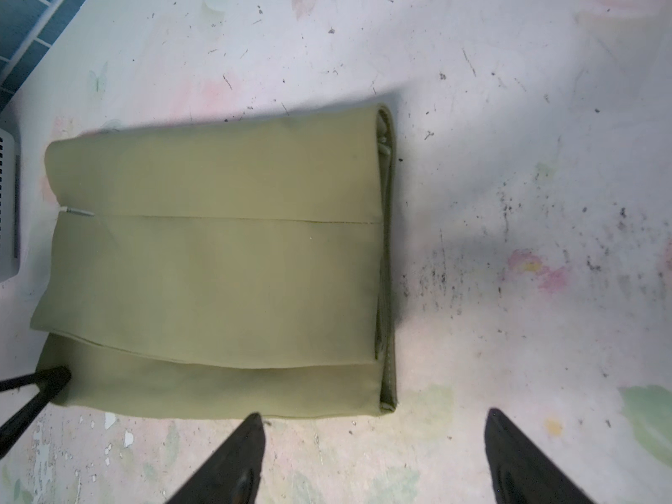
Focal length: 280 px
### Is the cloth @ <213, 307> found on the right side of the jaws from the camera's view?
No

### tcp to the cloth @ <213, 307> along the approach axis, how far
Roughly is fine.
4 inches

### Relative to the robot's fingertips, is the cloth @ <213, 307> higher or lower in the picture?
Higher

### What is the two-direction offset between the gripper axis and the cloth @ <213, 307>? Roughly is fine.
Left: 4 inches; down: 1 inch

